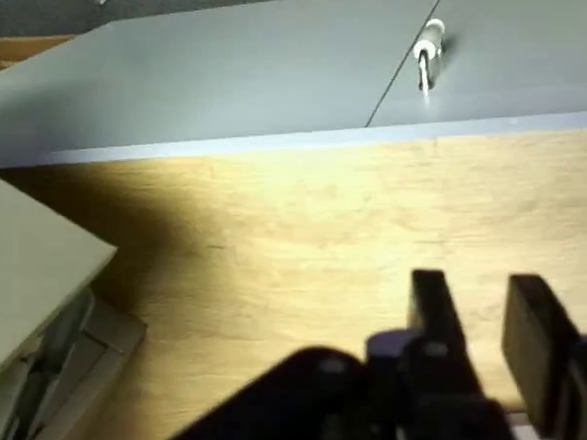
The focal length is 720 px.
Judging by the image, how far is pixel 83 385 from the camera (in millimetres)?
457

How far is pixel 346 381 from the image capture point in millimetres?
116

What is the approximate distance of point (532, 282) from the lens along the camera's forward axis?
0.159 meters

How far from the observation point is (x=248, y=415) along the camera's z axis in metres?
0.106

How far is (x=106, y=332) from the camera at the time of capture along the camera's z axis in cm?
49.9

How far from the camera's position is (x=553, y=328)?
13.8 cm

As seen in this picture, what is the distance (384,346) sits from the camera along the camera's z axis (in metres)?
0.138

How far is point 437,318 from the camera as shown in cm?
14.1

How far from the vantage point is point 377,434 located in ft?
0.391
